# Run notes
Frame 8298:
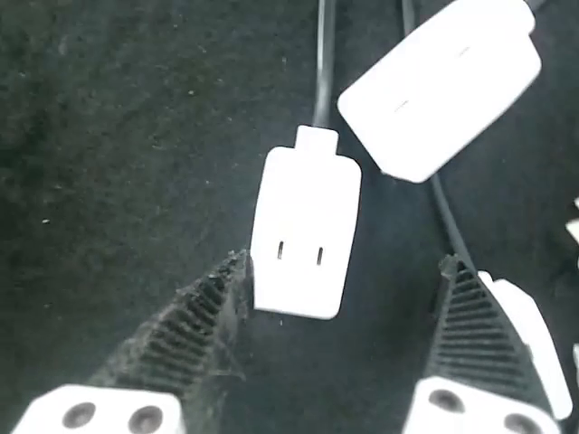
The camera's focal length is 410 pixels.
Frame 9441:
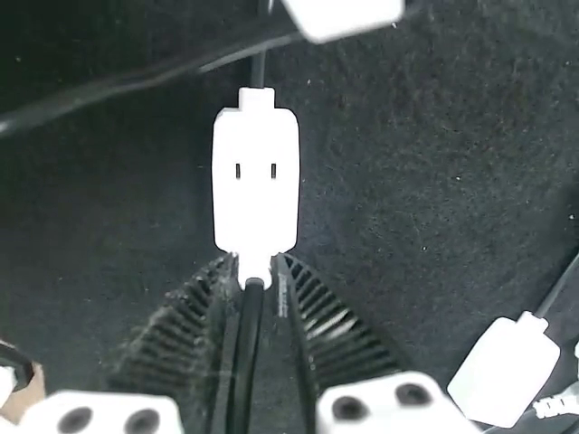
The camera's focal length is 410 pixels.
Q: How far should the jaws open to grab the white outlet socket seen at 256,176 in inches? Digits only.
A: 1.1
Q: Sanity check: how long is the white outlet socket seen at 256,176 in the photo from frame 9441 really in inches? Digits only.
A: 2.4
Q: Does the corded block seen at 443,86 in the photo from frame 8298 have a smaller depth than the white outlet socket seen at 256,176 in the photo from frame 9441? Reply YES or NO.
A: YES
